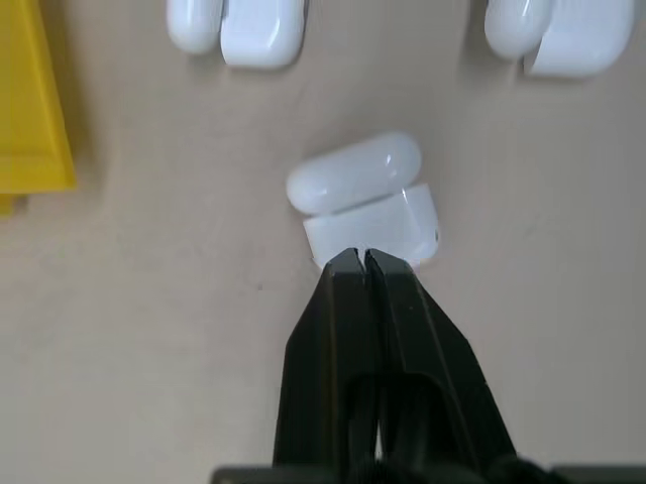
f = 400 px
**Question:** What's the depth of the point at (470,373) in this frame, in cm? Just the number.
**Answer:** 6.3

**Question:** Kindly provide the distance between the point at (192,46) and the point at (461,86). Give it in cm. Just the number.
**Answer:** 9.6

**Question:** I'd like the distance from the camera to the point at (473,186). Give it in cm. Just the number.
**Answer:** 13.7

**Question:** what is distance between the point at (36,134) and the point at (473,186)
Give it in cm. Just the number.
**Answer:** 15.8

**Question:** The point at (140,191) — depth, in cm? Just the number.
**Answer:** 16.2

**Question:** Give the depth of the point at (249,232) relative to the camera. Give it in cm. Just the number.
**Answer:** 15.4

**Question:** Judging from the image, how far is the point at (249,232) from the point at (470,373), in cm? Just the number.
**Answer:** 10.8

